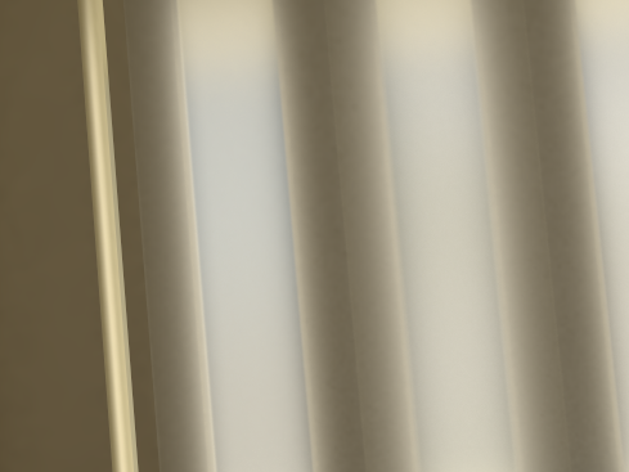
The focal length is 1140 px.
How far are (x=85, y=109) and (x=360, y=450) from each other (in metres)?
1.21

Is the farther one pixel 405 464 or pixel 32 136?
pixel 32 136

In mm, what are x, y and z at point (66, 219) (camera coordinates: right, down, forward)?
(-680, -44, 3214)

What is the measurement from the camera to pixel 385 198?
3.12 meters

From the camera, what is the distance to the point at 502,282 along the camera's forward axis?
3.06 meters

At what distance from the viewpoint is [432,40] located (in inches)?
124

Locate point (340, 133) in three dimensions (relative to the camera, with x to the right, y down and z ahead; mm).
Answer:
(72, -282, 3147)

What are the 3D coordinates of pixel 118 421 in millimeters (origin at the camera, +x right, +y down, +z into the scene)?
(-547, 522, 3245)

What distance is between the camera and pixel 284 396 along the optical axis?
3.09 meters

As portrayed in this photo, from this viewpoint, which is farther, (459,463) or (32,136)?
(32,136)

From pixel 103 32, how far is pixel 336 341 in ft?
5.81

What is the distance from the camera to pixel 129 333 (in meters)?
3.16

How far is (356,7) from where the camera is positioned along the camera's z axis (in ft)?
10.4

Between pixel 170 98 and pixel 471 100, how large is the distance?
829 millimetres

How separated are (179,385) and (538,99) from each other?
4.10ft

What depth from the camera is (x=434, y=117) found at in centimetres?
313

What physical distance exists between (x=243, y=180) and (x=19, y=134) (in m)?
0.64

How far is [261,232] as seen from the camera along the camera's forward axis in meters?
3.14

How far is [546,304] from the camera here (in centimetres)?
304

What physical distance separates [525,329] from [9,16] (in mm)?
1677

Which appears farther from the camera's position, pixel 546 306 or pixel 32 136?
pixel 32 136
